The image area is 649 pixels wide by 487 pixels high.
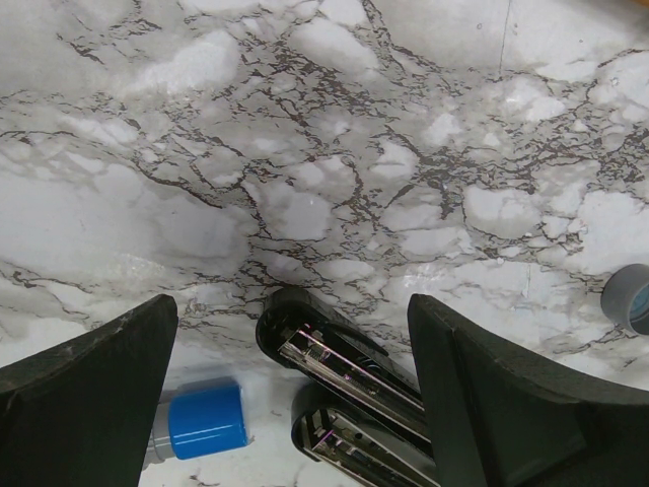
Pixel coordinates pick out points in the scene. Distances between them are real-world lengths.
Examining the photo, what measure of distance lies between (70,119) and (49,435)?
0.425 ft

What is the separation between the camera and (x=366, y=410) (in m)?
0.190

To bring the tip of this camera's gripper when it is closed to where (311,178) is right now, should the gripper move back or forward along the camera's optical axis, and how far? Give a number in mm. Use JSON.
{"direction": "forward", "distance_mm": 35}

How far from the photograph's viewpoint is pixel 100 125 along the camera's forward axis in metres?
0.165

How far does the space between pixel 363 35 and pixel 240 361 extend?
15.0 cm

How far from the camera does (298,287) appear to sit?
0.648 feet

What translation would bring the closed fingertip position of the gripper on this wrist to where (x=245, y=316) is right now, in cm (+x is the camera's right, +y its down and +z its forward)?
(-2.5, 1.2, 4.9)

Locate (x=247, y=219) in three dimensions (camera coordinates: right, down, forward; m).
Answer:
(-0.032, -0.010, 0.185)

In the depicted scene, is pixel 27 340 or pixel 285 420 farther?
pixel 285 420

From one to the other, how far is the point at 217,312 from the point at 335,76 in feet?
0.367

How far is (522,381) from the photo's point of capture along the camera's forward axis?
0.077 meters

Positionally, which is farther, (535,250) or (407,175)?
(535,250)

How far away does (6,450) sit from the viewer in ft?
0.206

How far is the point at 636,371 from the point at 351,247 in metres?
0.182

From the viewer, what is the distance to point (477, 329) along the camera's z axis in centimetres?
11.1

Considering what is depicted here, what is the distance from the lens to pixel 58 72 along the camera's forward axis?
0.158m

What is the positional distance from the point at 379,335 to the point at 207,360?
82 millimetres

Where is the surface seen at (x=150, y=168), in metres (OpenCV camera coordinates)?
(-0.069, -0.030, 0.173)

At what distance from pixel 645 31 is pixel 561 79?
0.040 m

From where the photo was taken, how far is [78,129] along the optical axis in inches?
6.48

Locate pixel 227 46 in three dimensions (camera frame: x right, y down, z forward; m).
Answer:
(-0.036, -0.074, 0.164)

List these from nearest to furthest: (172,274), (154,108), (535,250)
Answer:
1. (154,108)
2. (172,274)
3. (535,250)

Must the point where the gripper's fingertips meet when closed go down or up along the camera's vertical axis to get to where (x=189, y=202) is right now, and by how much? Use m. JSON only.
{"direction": "up", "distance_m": 0.037}

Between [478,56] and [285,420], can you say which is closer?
[478,56]

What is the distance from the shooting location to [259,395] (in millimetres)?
211

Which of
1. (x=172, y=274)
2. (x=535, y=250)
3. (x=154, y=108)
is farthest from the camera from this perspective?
(x=535, y=250)

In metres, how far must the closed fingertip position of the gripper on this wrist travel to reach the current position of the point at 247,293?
0.052
